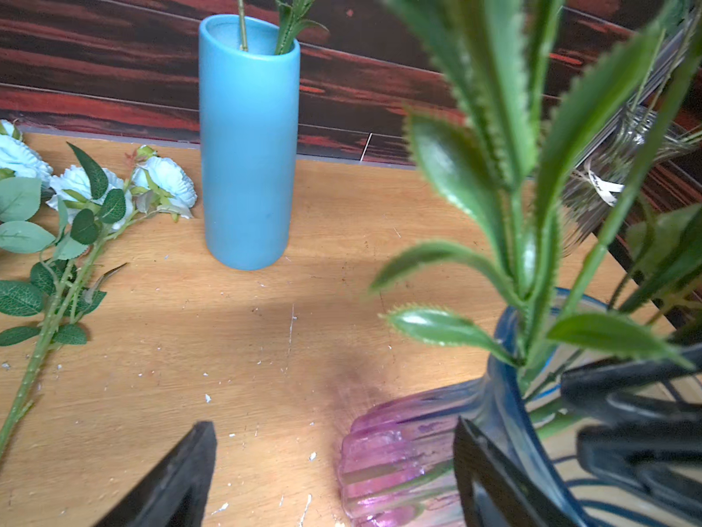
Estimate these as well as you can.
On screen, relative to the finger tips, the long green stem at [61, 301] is higher.
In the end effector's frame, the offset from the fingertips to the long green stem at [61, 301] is 247 mm to the left, 62 mm down and 169 mm forward.
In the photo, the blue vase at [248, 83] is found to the left of the gripper.
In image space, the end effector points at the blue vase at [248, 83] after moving up.
